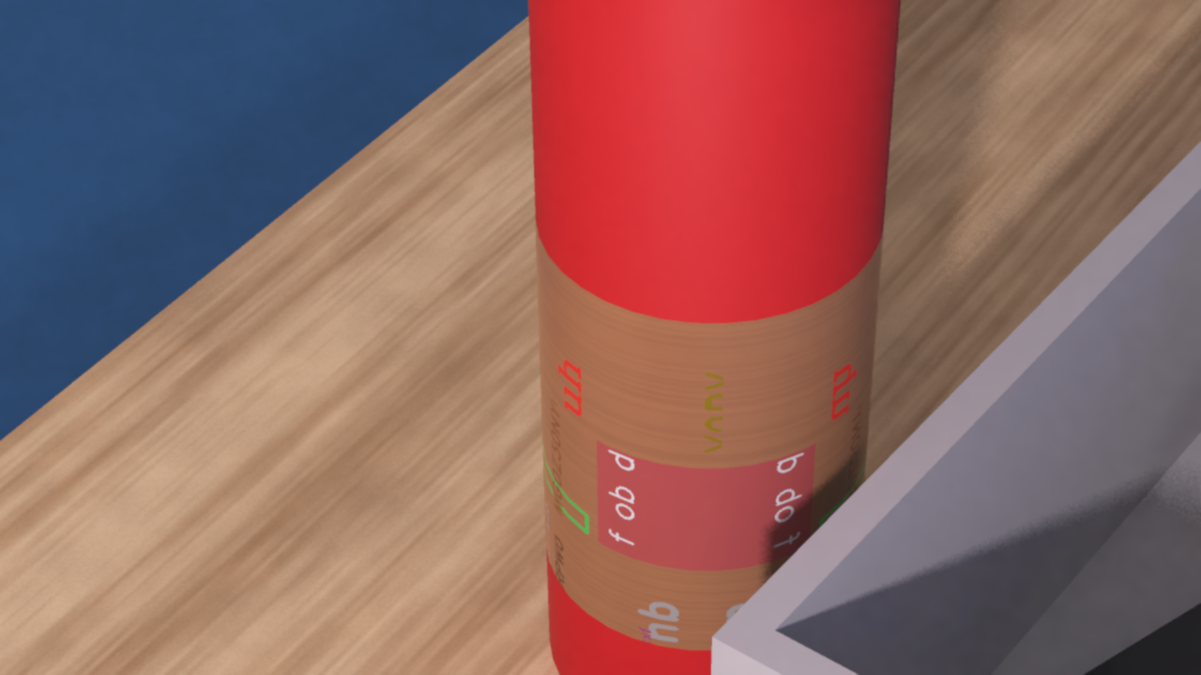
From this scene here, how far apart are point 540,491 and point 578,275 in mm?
182

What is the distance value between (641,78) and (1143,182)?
0.384 meters

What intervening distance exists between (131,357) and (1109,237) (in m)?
0.329

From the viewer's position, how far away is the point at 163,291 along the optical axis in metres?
1.934

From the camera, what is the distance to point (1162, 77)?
3.205 ft

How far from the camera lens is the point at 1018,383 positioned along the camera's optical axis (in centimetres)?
67.1

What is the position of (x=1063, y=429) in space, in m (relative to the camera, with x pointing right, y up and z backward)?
(0.126, -0.025, -0.714)

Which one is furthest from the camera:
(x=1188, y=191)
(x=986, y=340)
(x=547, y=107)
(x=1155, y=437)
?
(x=986, y=340)

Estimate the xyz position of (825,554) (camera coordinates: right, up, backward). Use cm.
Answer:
(5.3, -5.1, -62.1)

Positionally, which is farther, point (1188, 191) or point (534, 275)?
point (534, 275)

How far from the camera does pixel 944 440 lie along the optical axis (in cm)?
65.1

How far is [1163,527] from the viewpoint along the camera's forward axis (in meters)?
0.793

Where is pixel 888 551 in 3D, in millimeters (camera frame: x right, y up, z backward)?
(70, -52, -642)

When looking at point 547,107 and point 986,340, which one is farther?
point 986,340

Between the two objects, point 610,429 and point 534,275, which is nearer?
point 610,429

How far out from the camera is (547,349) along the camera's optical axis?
67.6cm

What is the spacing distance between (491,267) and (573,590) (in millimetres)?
202

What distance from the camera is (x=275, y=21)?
7.229 ft

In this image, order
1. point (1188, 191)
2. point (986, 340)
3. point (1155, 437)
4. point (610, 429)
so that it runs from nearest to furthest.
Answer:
point (610, 429) → point (1188, 191) → point (1155, 437) → point (986, 340)

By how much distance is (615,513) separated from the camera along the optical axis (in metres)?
0.684

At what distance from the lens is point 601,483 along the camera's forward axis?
68.0cm

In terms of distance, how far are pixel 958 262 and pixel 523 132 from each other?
0.168 metres

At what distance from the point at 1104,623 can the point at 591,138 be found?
0.817 feet
